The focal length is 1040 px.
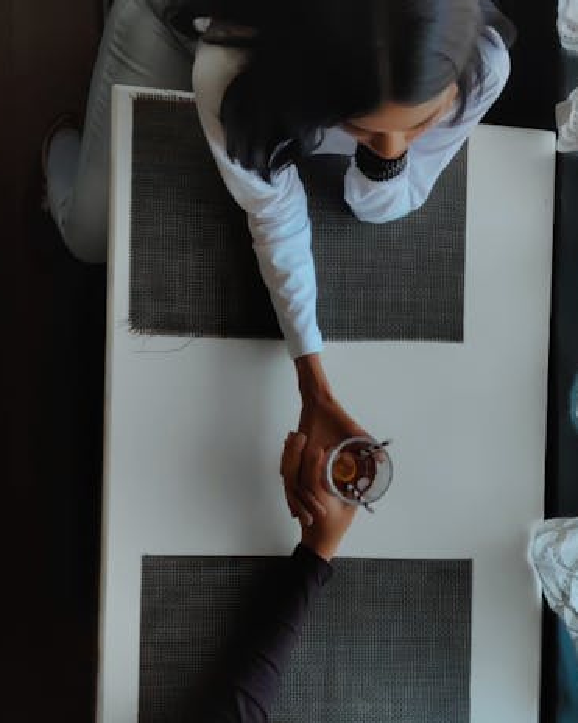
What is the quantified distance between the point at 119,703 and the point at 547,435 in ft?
2.23

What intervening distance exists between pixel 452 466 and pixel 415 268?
10.2 inches

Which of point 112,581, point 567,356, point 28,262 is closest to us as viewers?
point 112,581

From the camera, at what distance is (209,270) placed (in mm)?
1258

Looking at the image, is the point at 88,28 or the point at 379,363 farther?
the point at 88,28

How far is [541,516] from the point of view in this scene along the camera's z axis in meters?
1.36

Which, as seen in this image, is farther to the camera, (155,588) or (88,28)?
(88,28)

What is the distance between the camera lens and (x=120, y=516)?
4.04ft

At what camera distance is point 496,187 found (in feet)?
4.47

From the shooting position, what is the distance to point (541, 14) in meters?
1.52

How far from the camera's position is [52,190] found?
163cm

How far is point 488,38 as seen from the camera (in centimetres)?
109

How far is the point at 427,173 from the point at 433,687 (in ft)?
2.14

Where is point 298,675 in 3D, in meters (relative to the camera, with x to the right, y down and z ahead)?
(0.01, 0.39, 1.29)

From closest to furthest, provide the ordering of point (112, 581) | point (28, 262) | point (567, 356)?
point (112, 581) < point (567, 356) < point (28, 262)

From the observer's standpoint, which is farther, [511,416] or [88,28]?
[88,28]

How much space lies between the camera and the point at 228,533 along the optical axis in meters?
1.25

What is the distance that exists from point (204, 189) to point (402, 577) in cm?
54

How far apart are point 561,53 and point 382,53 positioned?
2.08ft

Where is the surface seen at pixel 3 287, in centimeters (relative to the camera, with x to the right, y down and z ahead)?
(-47, -12, 175)

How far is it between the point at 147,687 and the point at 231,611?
0.13m

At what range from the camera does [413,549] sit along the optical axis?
1.32 meters

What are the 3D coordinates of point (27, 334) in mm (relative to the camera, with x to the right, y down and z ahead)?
(-433, -44, 1752)
